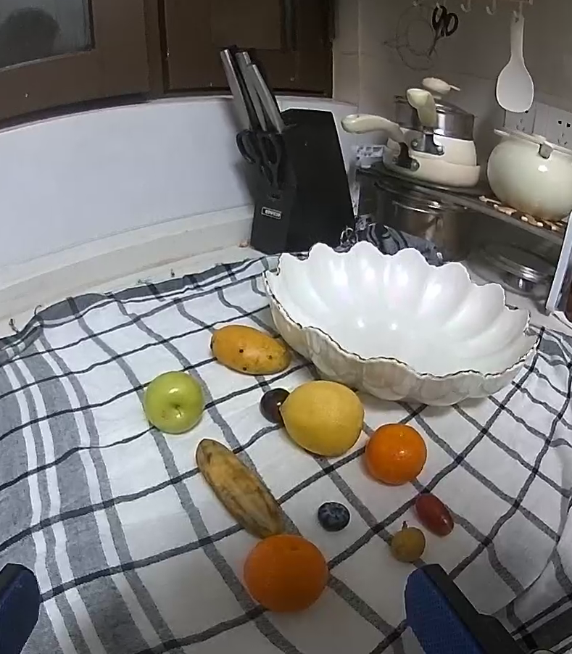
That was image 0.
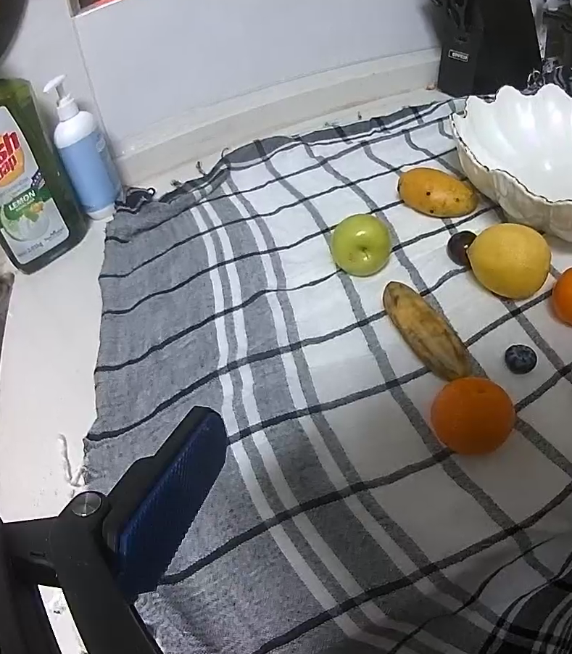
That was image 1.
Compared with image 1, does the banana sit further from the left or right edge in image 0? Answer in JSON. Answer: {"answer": "right"}
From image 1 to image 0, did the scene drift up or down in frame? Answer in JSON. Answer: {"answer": "down"}
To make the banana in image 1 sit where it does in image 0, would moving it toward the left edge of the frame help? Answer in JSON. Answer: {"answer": "yes"}
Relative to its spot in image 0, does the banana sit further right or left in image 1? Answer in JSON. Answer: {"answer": "right"}
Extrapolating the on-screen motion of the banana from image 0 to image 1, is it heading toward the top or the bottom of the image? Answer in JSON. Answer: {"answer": "the top"}
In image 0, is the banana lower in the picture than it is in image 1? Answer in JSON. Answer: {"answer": "yes"}
